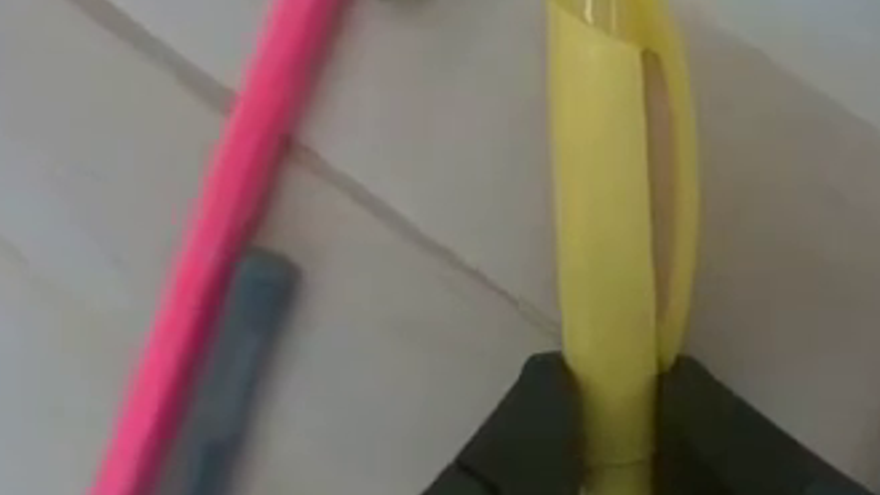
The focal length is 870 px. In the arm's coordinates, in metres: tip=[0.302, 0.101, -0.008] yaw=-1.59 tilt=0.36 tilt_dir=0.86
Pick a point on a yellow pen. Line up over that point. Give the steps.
Yellow pen: pixel (605, 156)
Where the gripper would land: (617, 375)
Offset right in the image ≈ 0.000 m
Offset up in the image ≈ 0.029 m
Image right, in the arm's axes = (cos(yaw), sin(yaw)) = (cos(-1.59), sin(-1.59)) = (-0.019, -1.000)
Image up, in the arm's axes = (-sin(yaw), cos(yaw)) = (1.000, -0.019)
Move = offset right × image right + offset up × image up = 0.000 × (-0.019, -1.000) + 0.029 × (1.000, -0.019) = (0.029, -0.001) m
New position = tip + move = (0.302, 0.101) + (0.029, -0.001) = (0.331, 0.100) m
Length of the move = √(0.029² + (-0.001)²) = 0.029 m
Lined up before the move (within 0.02 m)? 0.029 ≥ 0.02, so no
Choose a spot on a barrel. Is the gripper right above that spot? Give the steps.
Barrel: pixel (605, 335)
Where the gripper would land: (617, 375)
Offset right in the image ≈ 0.001 m
Offset up in the image ≈ 0.009 m
Image right, in the arm's axes = (cos(yaw), sin(yaw)) = (cos(-1.59), sin(-1.59)) = (-0.019, -1.000)
Image up, in the arm's axes = (-sin(yaw), cos(yaw)) = (1.000, -0.019)
Move = offset right × image right + offset up × image up = 0.001 × (-0.019, -1.000) + 0.009 × (1.000, -0.019) = (0.009, -0.001) m
New position = tip + move = (0.302, 0.101) + (0.009, -0.001) = (0.311, 0.100) m
Length of the move = √(0.009² + (-0.001)²) = 0.009 m
Lined up (within 0.02 m)? 0.009 < 0.02, so yes
